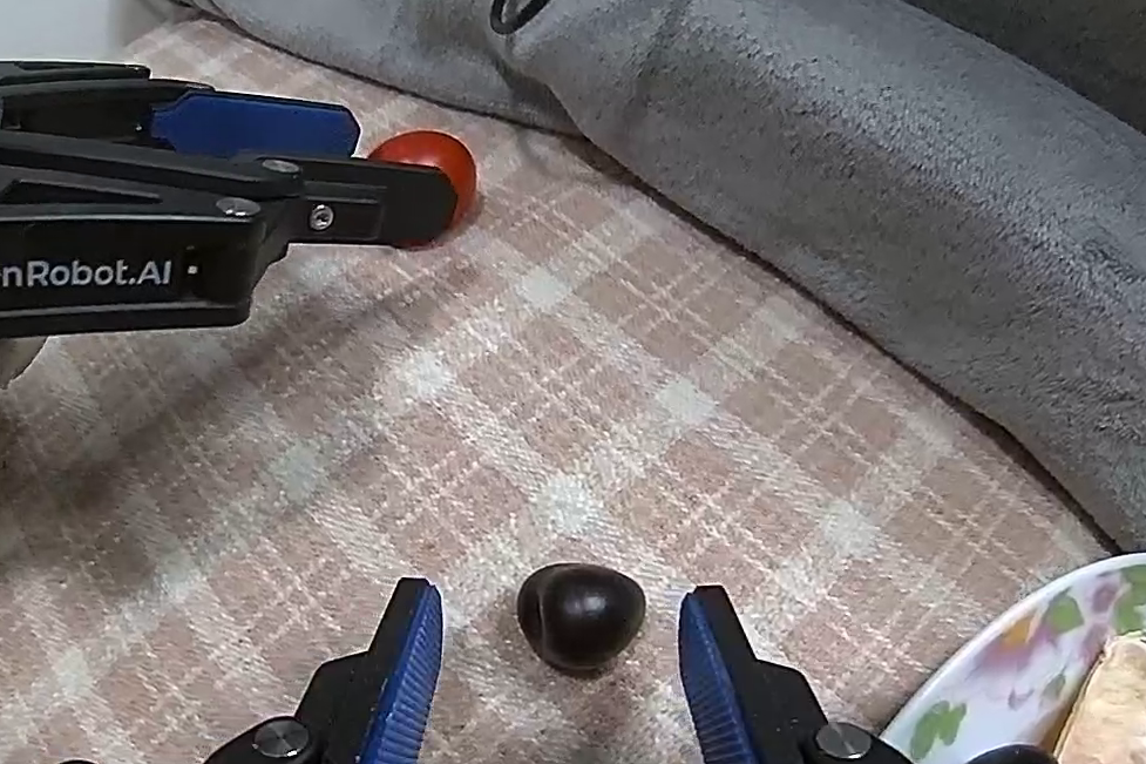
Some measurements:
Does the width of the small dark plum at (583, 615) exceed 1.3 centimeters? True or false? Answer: True
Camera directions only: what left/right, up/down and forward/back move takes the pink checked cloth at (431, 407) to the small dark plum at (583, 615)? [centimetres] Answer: Right: 3.5 centimeters; down: 3.9 centimeters; back: 4.4 centimeters
